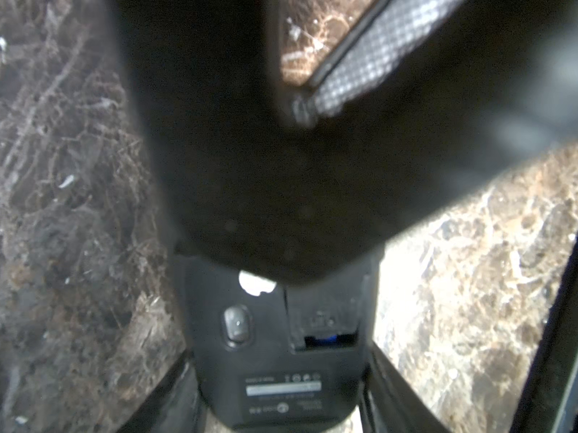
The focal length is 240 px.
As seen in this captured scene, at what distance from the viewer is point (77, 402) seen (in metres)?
0.091

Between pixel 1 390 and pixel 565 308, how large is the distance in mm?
240

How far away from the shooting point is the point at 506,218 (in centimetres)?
11.5

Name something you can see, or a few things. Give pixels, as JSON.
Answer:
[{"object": "upturned mouse", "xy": [272, 360]}]

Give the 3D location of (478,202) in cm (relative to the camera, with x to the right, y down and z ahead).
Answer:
(8.6, -0.6, 11.2)

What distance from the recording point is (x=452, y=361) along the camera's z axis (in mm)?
113

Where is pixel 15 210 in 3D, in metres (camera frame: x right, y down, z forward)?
(-0.100, -0.002, 0.086)

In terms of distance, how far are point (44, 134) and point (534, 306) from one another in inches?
8.64

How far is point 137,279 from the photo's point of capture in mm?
93

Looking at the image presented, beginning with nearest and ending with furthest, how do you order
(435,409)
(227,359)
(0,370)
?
(227,359) → (0,370) → (435,409)

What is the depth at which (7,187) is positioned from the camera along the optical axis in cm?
8.6

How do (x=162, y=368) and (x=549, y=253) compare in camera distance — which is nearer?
(x=162, y=368)

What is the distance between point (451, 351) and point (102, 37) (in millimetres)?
189

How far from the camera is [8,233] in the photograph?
8.6cm

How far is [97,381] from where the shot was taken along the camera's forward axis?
0.302ft

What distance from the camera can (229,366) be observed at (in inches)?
2.63

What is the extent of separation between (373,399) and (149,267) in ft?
0.282

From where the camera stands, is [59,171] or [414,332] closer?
[59,171]
